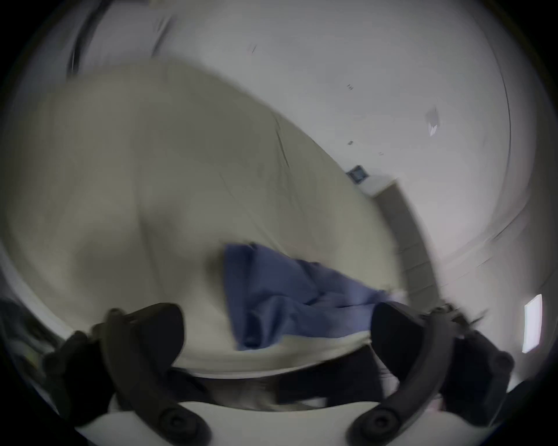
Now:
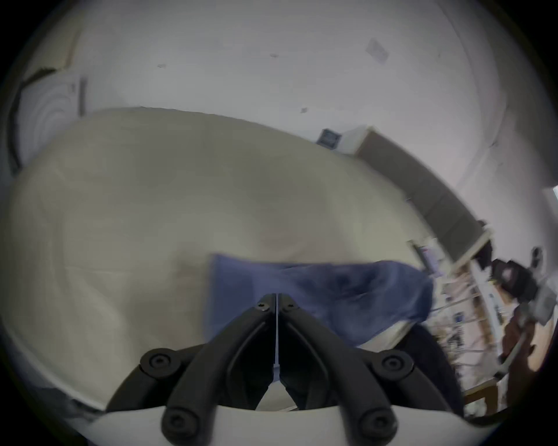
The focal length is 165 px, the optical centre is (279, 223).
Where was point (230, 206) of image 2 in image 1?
[297, 205]
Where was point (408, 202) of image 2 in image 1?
[398, 255]
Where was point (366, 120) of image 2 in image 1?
[396, 173]
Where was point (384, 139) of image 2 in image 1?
[401, 195]
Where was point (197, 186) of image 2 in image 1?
[276, 177]
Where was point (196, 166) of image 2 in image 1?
[273, 157]
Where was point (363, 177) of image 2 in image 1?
[372, 220]
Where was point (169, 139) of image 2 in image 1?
[249, 116]
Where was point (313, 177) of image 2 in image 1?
[342, 206]
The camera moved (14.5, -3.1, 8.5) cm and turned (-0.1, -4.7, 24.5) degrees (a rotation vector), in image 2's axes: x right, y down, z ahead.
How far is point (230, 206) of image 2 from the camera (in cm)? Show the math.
In image 1: (297, 205)
Lens distortion: small
With the camera's turn undone = (297, 205) rotated by (0.1, 4.7, -24.5) degrees = (301, 196)
Shift in x = 301 - 230 = 71 px
Pixels from centre = 301 - 279 = 22 px
Depth = (focal length * move right - pixels from centre * move ahead) / shift = (165 * 14.5 - 22 * 8.5) / 71 = (2392.5 - 187) / 71 = 2205.5 / 71 = 31.1 cm
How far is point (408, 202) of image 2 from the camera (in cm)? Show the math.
In image 1: (398, 255)
Lens distortion: too large to triangulate
Depth by eye ≈ 82.3 cm
